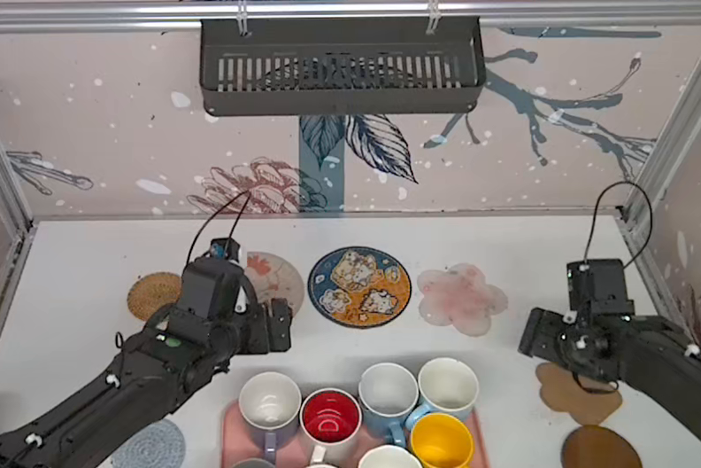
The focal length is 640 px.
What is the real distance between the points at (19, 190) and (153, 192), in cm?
25.2
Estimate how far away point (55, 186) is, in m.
1.23
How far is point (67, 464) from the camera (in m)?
0.48
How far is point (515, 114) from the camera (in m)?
1.12
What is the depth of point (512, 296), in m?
1.11
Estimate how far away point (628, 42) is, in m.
1.00
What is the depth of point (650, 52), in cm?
101.4
